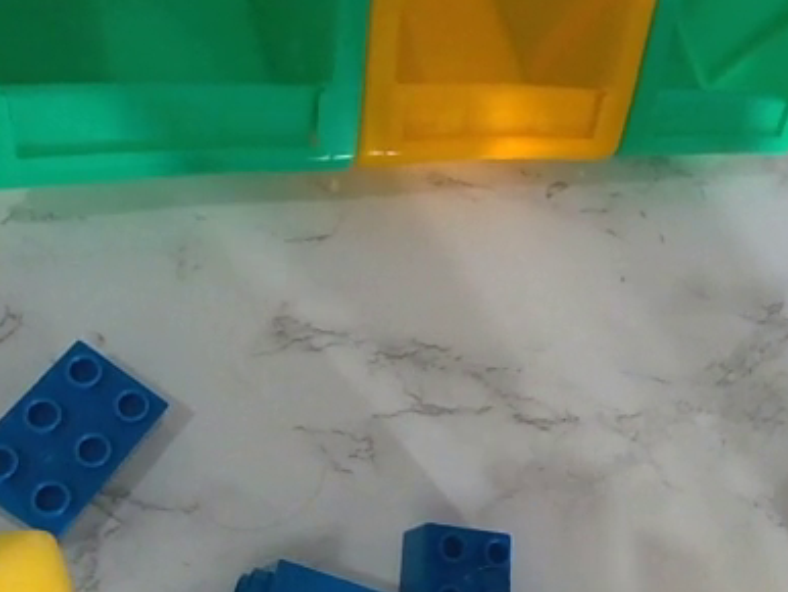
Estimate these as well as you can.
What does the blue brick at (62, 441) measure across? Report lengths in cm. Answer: Roughly 3.1 centimeters.
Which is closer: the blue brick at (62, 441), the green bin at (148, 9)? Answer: Going with the blue brick.
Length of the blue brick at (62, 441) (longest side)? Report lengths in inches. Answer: Roughly 1.8 inches.
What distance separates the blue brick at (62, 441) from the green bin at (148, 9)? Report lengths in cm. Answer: Roughly 17.0 centimeters in a straight line.
